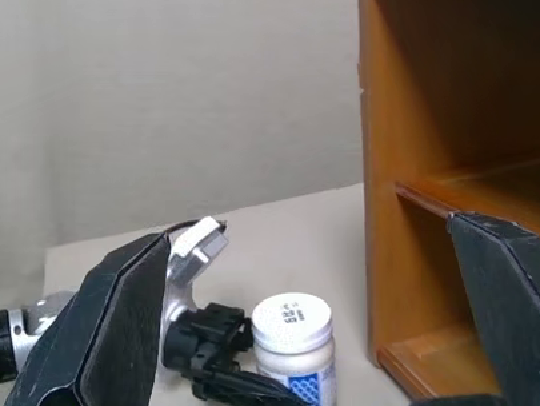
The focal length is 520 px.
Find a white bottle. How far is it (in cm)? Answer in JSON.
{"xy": [294, 323], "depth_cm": 35.9}
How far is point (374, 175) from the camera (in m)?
0.40
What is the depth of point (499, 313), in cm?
8.6
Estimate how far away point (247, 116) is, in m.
0.80
